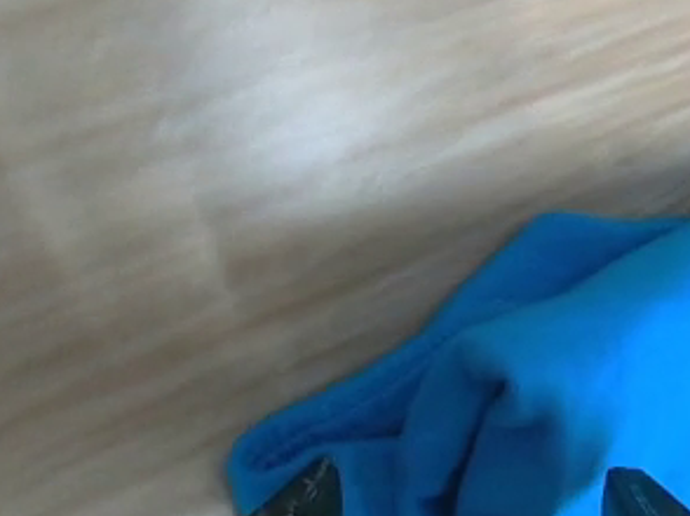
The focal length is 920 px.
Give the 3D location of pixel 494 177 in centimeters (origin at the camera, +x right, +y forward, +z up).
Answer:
(2.6, 16.0, 1.4)

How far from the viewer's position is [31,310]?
12.9 centimetres

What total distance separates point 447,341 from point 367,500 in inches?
1.18

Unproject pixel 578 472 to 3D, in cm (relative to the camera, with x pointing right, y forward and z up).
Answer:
(3.9, 14.8, -3.6)

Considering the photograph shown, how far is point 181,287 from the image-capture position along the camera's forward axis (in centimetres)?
13.8

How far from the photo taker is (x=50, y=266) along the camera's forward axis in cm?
12.9

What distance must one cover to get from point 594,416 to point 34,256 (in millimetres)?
87

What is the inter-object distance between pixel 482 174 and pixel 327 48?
36 mm

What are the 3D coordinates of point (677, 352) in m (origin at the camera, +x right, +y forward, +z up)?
(0.058, 0.155, -0.016)

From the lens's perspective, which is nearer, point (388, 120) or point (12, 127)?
point (12, 127)

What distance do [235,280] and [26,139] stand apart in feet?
0.112

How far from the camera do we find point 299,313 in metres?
0.149

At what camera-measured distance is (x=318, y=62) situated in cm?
13.9

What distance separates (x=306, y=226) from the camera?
0.145m

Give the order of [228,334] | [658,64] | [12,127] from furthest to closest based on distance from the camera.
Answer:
[658,64] > [228,334] > [12,127]

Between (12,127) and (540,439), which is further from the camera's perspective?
(540,439)

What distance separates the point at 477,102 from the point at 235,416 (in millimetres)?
64

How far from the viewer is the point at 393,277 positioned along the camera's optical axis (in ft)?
0.509

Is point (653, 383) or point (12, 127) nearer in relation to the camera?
point (12, 127)

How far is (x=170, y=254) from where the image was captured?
0.447 feet

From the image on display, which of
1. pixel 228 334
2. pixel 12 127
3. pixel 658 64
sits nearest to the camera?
pixel 12 127

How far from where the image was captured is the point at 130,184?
13.1cm

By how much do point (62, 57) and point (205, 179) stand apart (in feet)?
0.078
